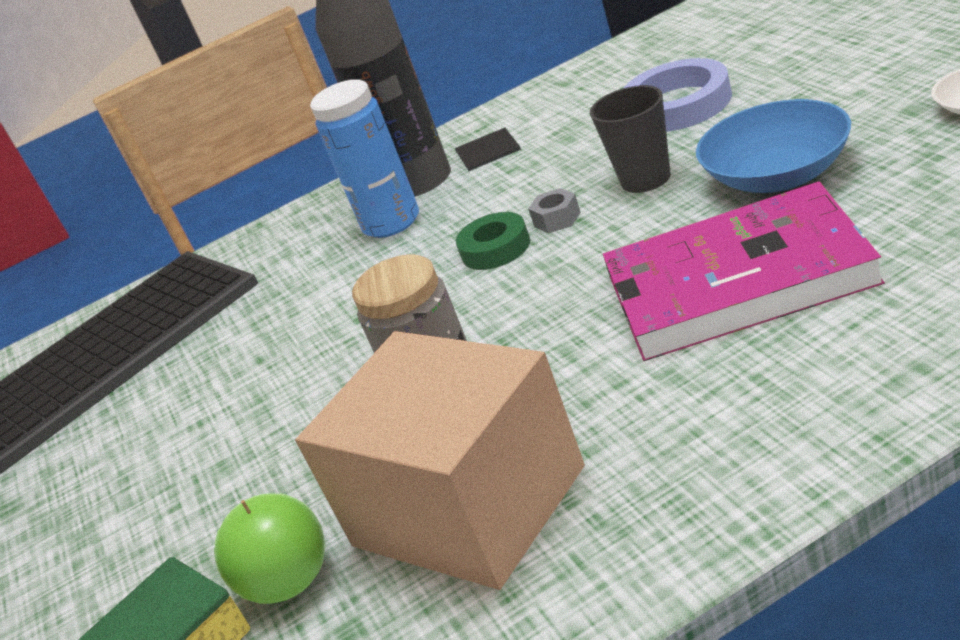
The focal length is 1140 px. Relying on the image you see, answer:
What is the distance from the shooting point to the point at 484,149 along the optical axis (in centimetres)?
119.5

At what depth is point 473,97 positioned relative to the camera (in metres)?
3.794

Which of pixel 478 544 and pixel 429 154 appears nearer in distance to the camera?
pixel 478 544

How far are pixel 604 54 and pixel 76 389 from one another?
0.688 metres

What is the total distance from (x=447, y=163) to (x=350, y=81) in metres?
0.155

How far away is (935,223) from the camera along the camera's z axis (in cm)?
85.4

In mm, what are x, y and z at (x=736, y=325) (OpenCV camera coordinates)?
(186, 4, 823)

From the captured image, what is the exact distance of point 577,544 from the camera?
0.704m

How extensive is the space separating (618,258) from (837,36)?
1.415 ft

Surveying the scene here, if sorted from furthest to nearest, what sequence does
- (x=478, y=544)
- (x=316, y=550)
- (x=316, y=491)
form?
(x=316, y=491) > (x=316, y=550) > (x=478, y=544)

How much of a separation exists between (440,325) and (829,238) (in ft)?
0.965

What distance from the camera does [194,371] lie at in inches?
40.14

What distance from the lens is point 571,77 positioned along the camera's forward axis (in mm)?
1286

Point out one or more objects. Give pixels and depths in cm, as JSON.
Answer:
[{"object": "book", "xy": [740, 270], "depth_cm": 84.2}]

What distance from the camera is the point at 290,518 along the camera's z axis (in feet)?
2.362

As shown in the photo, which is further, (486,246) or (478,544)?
(486,246)

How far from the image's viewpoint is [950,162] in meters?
0.913

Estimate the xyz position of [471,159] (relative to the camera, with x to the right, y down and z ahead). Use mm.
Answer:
(-9, -167, 1185)
